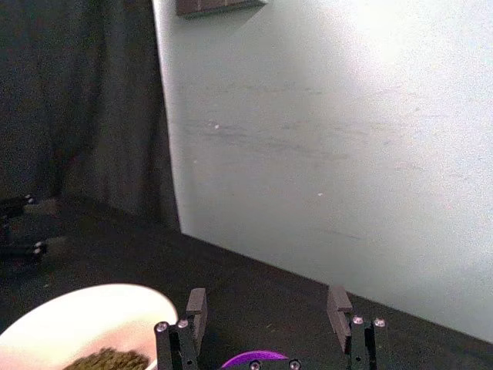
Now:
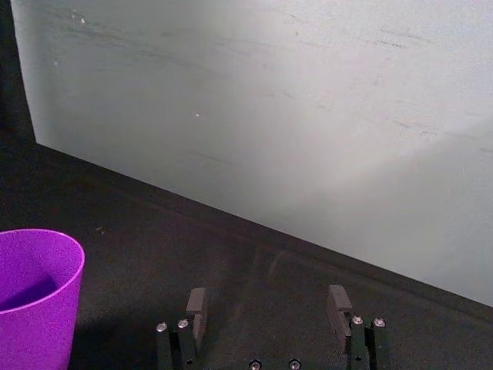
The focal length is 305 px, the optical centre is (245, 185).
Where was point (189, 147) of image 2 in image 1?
[313, 224]
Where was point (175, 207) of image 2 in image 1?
[325, 298]
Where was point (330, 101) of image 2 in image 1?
[466, 168]
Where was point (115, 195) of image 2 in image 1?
[269, 287]
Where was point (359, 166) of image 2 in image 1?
out of view
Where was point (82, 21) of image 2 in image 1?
[216, 127]
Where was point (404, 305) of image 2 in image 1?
out of view
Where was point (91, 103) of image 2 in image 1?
[223, 191]
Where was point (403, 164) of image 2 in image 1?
out of view
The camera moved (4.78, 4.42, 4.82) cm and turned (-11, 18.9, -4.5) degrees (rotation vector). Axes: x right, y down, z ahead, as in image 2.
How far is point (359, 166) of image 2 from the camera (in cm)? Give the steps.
In image 1: out of view, so can't triangulate
Estimated depth ≈ 63.2 cm
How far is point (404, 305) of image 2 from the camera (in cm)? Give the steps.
In image 1: out of view, so can't triangulate
Estimated depth ≈ 31.2 cm
